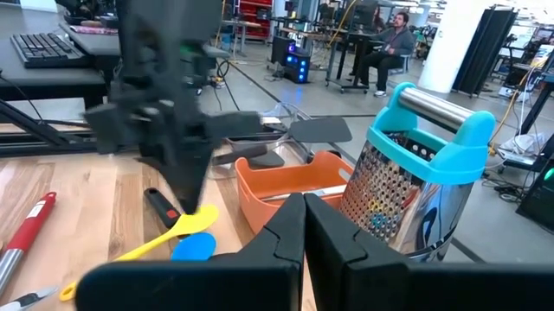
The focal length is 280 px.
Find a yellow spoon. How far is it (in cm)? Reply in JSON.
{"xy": [191, 224], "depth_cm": 39.4}
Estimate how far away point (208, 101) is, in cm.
333.2
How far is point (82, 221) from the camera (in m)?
0.41
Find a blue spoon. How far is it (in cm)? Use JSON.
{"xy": [195, 249], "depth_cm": 37.0}
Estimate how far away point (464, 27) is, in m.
4.75
